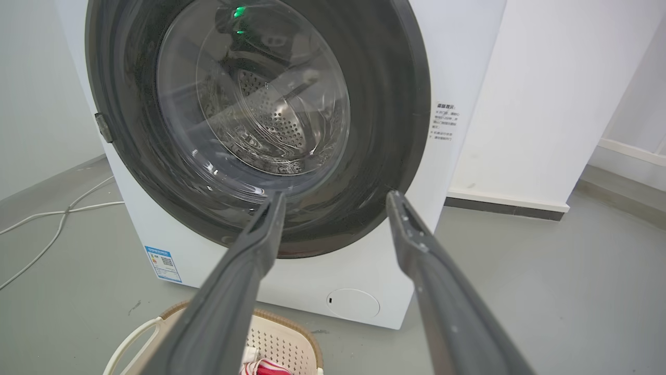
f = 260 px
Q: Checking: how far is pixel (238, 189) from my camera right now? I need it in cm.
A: About 45.4 cm.
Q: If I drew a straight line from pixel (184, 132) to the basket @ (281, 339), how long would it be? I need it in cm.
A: Best guess: 40.5 cm.
